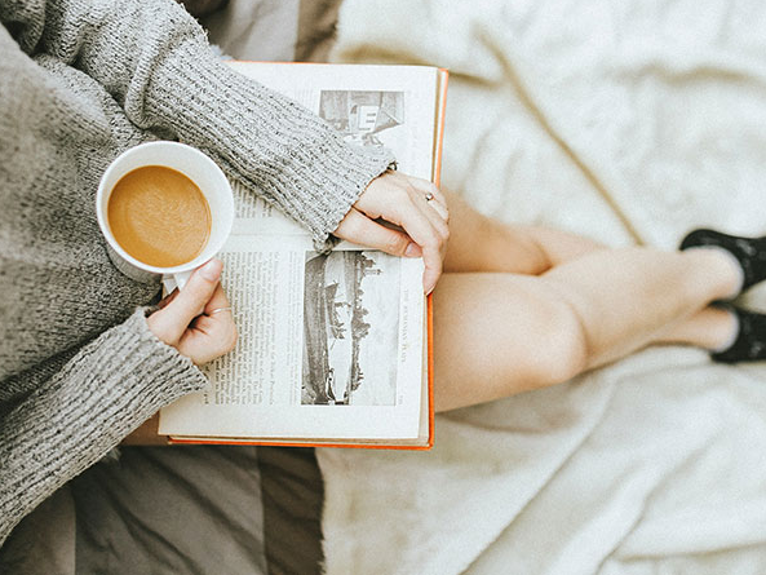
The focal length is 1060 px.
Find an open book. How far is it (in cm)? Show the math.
Pixel: (330, 301)
Edges: (291, 441), (376, 69)
Span in the image = √((376 − 291)² + (441 − 69)²) = 382 px
True span ≈ 29.2 cm
Distance = focal length × true span / span in the image = 1060 × 29.2 / 382 = 81.0 cm
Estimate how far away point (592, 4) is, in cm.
112.6
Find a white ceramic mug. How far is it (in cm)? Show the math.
Pixel: (193, 172)
Edges: (155, 279), (181, 144)
Span in the image = √((181 − 155)² + (279 − 144)²) = 137 px
True span ≈ 9.6 cm
Distance = focal length × true span / span in the image = 1060 × 9.6 / 137 = 74.3 cm
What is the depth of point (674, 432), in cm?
105.0
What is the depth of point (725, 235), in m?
1.09
